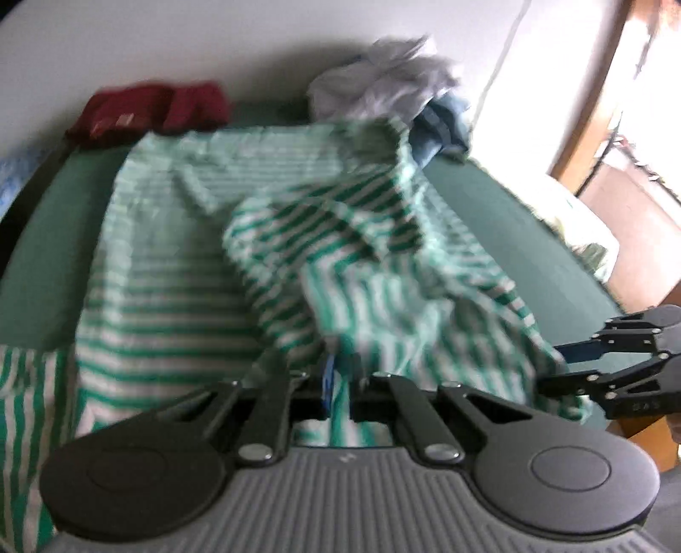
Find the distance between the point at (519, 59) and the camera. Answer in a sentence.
The point at (519, 59) is at a depth of 0.718 meters.
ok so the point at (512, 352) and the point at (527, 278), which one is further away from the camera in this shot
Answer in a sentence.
Looking at the point at (512, 352) and the point at (527, 278), the one further back is the point at (527, 278).
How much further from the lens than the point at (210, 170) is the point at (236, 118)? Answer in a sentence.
The point at (236, 118) is more remote from the camera than the point at (210, 170) by 0.147 meters.
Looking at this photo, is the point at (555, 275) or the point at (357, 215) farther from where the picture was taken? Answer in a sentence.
Of the pair the point at (555, 275) and the point at (357, 215), the one farther out is the point at (555, 275).
